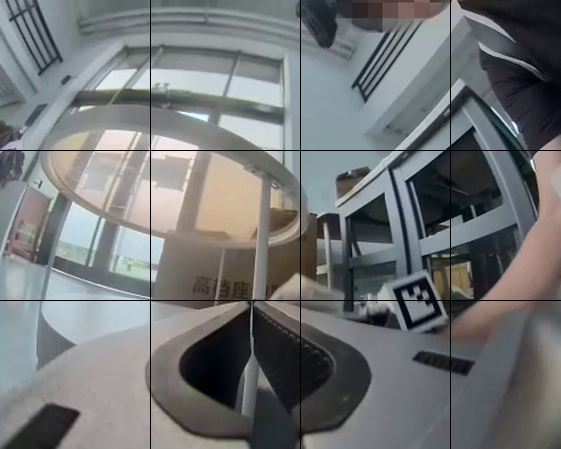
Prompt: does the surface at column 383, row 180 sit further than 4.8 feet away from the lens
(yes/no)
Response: no

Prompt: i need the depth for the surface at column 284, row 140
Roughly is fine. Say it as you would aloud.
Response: eight feet

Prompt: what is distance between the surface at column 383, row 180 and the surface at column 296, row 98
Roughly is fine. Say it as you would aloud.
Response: eight feet

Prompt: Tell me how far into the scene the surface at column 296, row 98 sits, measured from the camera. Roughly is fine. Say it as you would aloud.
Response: eight feet

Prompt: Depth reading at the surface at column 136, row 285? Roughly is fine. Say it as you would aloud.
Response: four feet

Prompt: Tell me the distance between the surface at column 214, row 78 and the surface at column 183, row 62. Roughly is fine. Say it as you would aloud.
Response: three feet

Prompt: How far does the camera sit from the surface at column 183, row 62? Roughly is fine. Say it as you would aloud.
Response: eight feet

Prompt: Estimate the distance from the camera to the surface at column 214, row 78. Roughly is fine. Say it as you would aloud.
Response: eight feet

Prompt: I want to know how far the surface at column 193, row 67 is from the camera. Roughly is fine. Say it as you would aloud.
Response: eight feet

